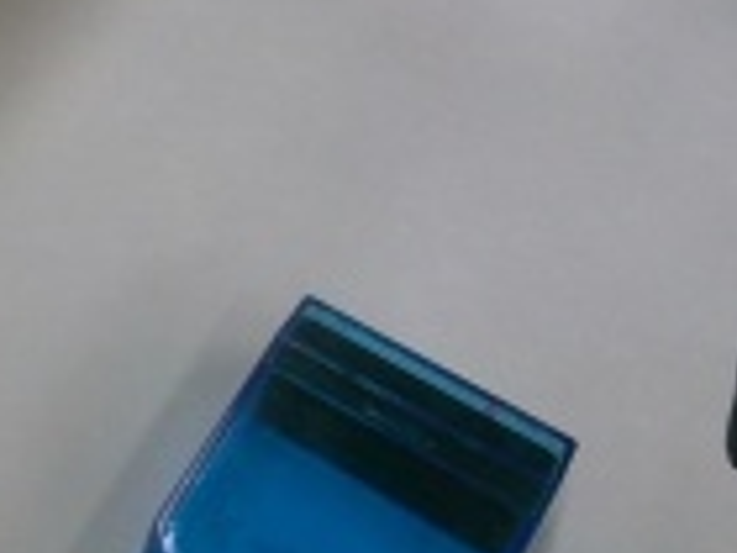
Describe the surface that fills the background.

A plain, light grey surface

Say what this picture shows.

A blurry close-up shows part of a shiny, see-through blue box on a plain pale surface, with a bit of something dark at the right edge.

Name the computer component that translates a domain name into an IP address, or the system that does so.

The Domain Name System (DNS)

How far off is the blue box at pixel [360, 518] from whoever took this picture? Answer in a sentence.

I'd say 18.7 centimeters.

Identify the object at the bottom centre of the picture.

It is a translucent blue box-like object with a dark band near its top end.

